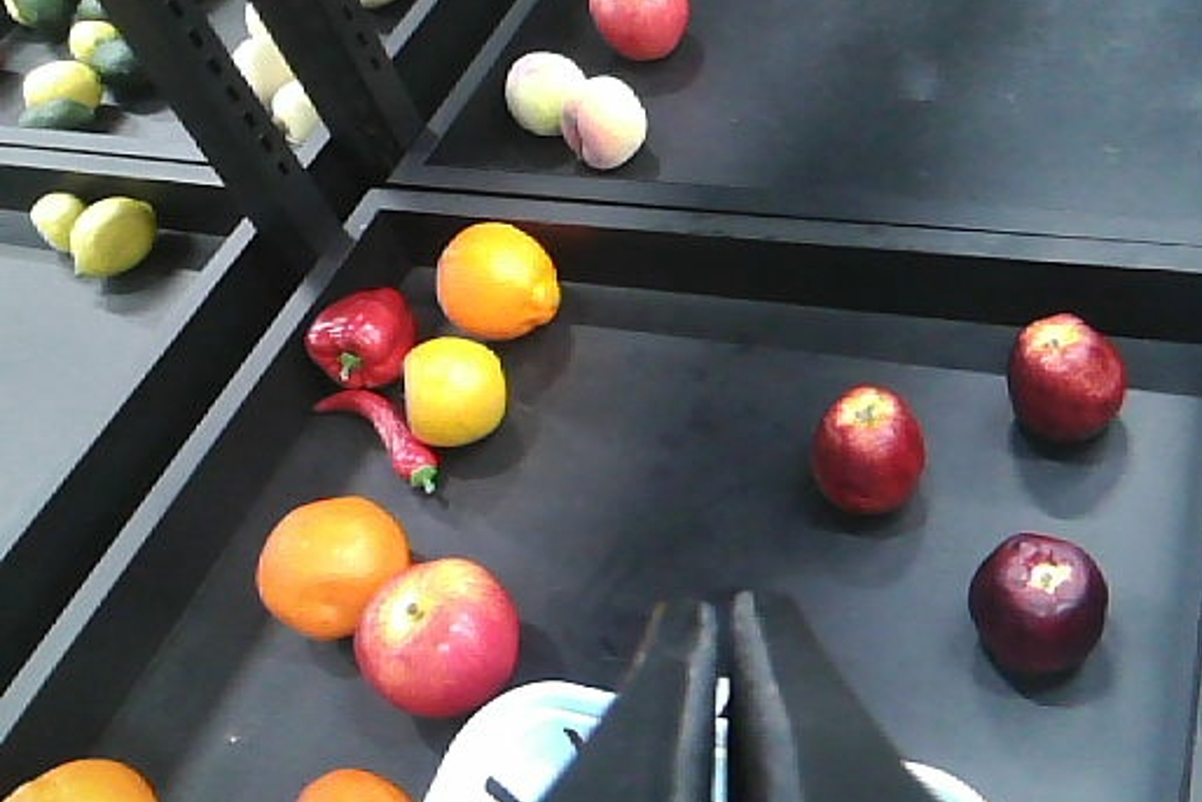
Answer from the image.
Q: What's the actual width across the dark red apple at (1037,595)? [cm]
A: 7.2 cm
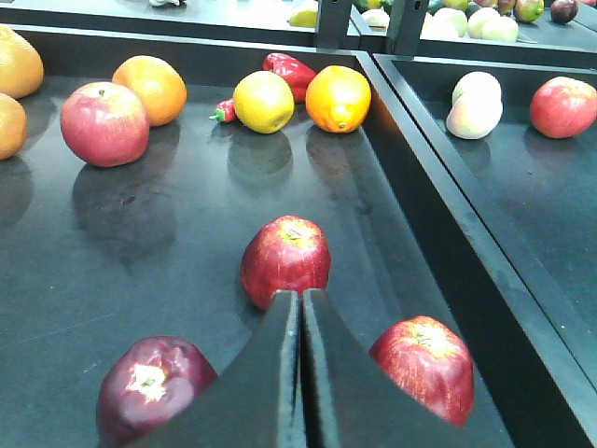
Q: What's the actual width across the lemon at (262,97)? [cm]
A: 8.4 cm
